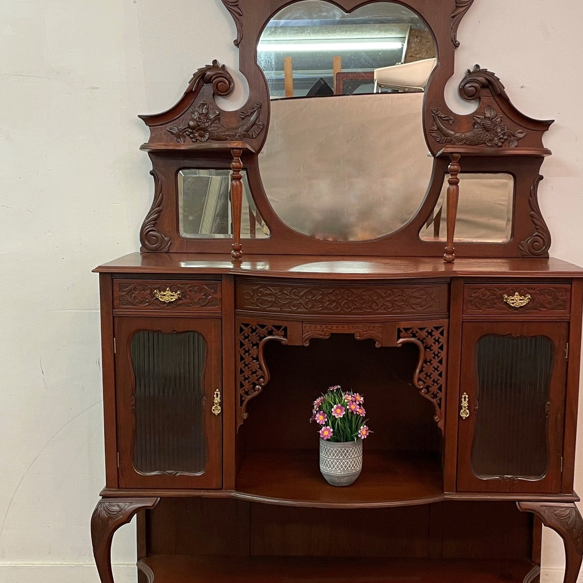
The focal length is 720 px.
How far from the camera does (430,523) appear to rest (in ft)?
8.29

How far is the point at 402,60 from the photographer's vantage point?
239cm

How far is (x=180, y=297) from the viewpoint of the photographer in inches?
84.1

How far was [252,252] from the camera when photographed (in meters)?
2.47

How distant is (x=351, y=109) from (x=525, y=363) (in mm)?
1002

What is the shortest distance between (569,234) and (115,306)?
4.99 feet

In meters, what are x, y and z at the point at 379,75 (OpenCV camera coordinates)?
(0.29, -0.71, 2.39)

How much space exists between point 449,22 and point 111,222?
1.32 m

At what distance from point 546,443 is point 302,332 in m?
0.81

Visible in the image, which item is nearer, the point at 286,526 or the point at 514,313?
the point at 514,313

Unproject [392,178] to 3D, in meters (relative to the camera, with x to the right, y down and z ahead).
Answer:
(0.34, -0.38, 2.42)

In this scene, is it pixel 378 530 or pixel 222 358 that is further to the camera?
pixel 378 530

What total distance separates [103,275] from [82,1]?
3.26ft

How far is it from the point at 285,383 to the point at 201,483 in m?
0.49

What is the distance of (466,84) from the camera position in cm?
238

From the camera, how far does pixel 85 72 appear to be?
250cm

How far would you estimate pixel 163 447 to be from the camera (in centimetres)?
221

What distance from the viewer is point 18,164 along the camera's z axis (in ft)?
8.37

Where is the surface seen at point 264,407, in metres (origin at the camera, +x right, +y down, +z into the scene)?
(-0.09, 0.41, 2.55)

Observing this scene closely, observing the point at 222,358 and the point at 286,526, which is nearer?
the point at 222,358

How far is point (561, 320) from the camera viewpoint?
6.76 ft
